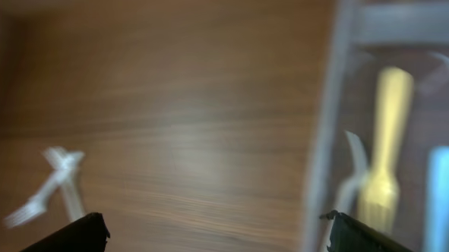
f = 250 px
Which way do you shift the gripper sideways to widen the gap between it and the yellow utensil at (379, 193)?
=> Left.
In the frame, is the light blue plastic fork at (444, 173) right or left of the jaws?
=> Right.
